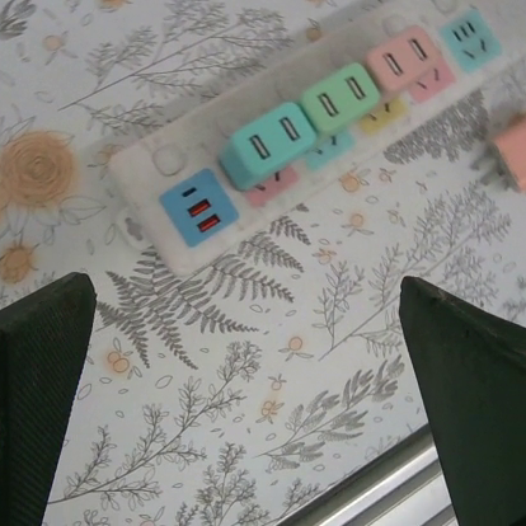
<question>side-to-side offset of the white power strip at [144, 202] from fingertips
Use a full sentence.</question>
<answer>With respect to the gripper tips, the lateral displacement of the white power strip at [144, 202] is 55mm left.</answer>
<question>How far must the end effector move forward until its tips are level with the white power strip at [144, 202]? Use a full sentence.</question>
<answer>The white power strip at [144, 202] lies ahead of the gripper tips, along the gripper axis, by 101mm.</answer>
